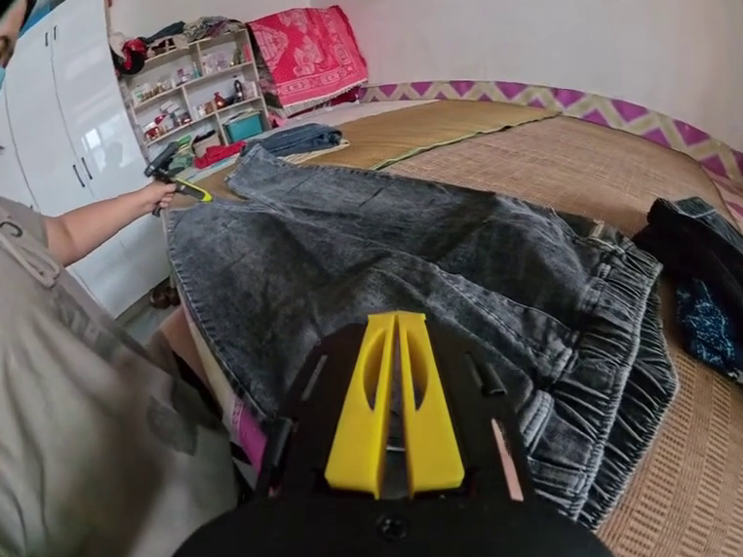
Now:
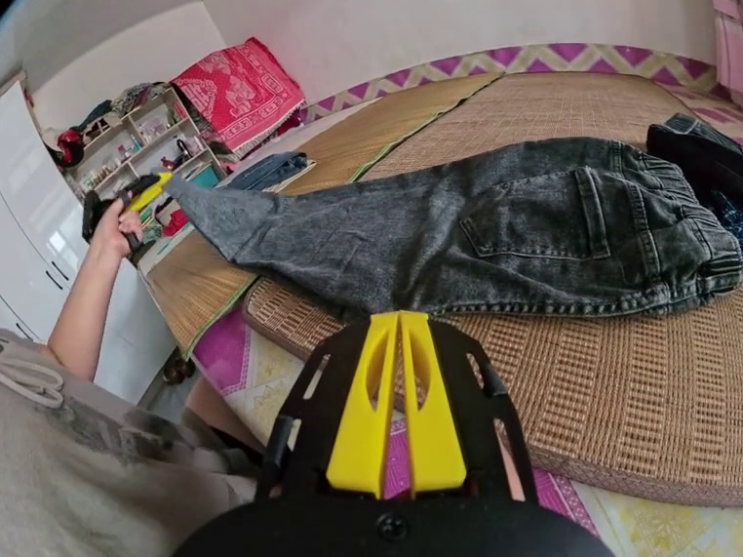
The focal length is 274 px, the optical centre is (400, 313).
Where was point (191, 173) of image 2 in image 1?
[238, 115]
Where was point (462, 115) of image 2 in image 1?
[498, 141]
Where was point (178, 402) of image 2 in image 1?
[156, 323]
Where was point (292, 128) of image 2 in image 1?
[346, 102]
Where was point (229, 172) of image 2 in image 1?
[274, 125]
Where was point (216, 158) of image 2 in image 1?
[266, 109]
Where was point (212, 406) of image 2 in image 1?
[182, 337]
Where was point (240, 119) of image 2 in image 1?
[300, 79]
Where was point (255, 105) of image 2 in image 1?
[319, 70]
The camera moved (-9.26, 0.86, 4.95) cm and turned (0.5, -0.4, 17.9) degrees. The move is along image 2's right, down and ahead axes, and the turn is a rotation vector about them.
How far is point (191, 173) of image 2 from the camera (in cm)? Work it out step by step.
In image 1: (238, 115)
Lens distortion: too large to triangulate
Estimated depth: about 286.9 cm
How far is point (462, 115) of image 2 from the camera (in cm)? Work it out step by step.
In image 1: (498, 141)
Lens distortion: too large to triangulate
Estimated depth: about 112.3 cm
